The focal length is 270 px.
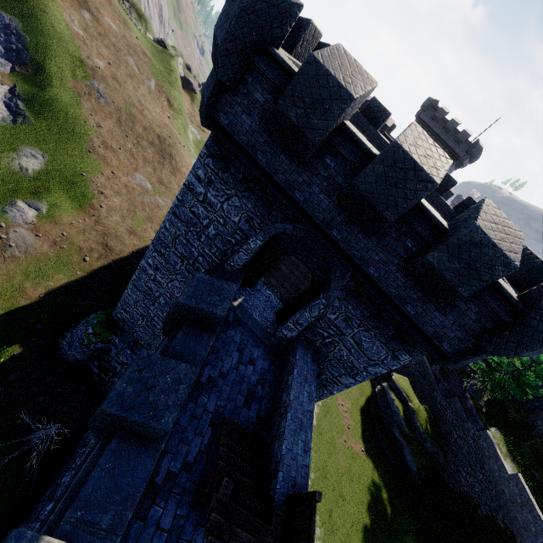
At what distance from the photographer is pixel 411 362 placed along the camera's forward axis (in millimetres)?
29875

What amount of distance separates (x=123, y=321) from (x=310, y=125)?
13702 mm

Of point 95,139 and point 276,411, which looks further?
point 95,139

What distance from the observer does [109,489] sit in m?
4.78

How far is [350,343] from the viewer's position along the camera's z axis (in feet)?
31.1

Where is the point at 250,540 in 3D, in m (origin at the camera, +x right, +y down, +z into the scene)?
(-0.40, 5.22, 5.26)

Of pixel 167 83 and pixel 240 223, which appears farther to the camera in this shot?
pixel 167 83

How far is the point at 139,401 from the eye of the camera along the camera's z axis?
206 inches

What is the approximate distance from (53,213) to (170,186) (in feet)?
37.8

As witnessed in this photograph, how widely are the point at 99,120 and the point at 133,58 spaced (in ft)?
41.1

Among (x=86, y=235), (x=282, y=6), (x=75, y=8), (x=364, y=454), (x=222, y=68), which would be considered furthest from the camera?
(x=75, y=8)

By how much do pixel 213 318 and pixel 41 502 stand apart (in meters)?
12.9

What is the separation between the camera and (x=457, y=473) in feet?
74.9

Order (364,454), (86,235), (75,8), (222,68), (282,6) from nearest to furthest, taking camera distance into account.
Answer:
(282,6), (222,68), (86,235), (364,454), (75,8)

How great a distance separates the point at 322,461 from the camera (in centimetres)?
2008

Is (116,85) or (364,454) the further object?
(116,85)

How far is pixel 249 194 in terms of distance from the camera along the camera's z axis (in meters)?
8.68

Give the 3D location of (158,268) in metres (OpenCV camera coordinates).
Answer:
(-4.95, -0.13, 11.86)

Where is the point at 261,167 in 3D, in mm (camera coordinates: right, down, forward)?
(-275, -2932, 7660)

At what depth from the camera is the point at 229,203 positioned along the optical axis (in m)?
9.10

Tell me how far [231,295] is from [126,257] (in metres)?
15.7

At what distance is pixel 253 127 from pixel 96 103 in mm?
27226

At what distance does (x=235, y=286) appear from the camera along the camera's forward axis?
8312 millimetres
